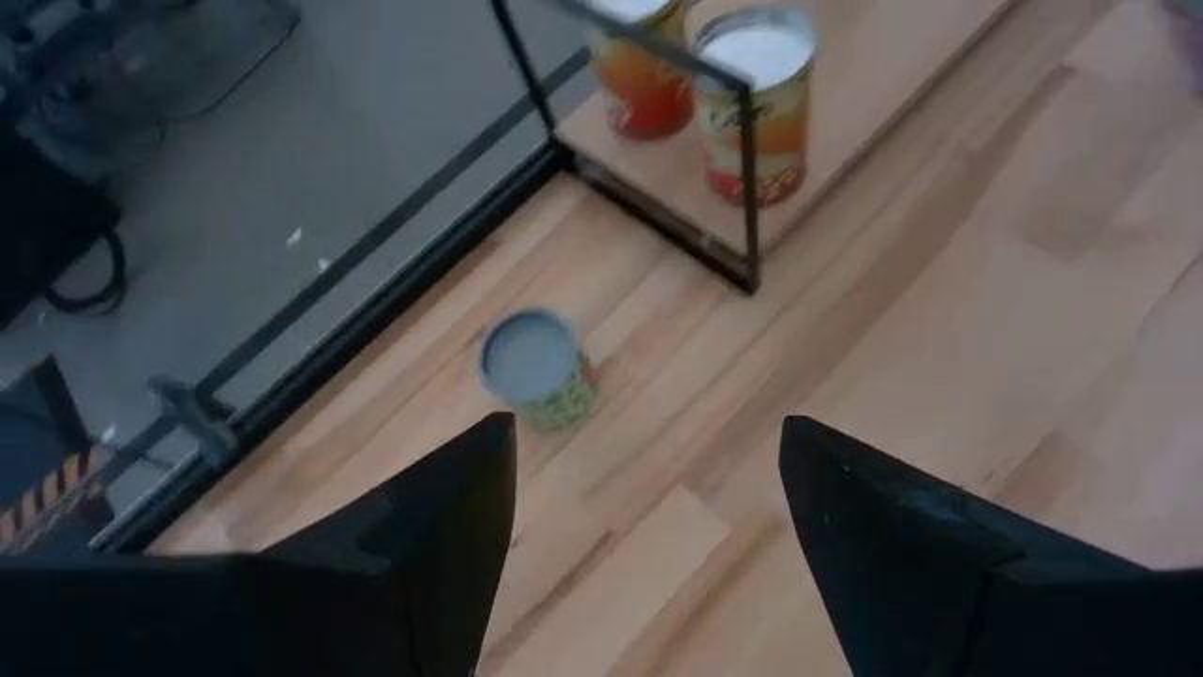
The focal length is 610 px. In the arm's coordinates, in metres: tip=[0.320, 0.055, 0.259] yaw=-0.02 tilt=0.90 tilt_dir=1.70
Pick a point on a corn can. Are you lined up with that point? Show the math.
Corn can: pixel (645, 83)
Going straight down, the gripper lands at: (717, 623)
Error right in the image ≈ -0.013 m
Error up in the image ≈ 0.316 m
Image right, in the arm's axes = (cos(yaw), sin(yaw)) = (cos(-0.02), sin(-0.02)) = (1.000, -0.020)
Image up, in the arm's axes = (-sin(yaw), cos(yaw)) = (0.020, 1.000)
Move = error right × image right + error up × image up = -0.013 × (1.000, -0.020) + 0.316 × (0.020, 1.000) = (-0.007, 0.316) m
Target = tip + move = (0.320, 0.055) + (-0.007, 0.316) = (0.313, 0.371) m
Distance to move = √((-0.007)² + 0.316²) = 0.316 m
Lined up (within 0.02 m)? 0.316 ≥ 0.02, so no
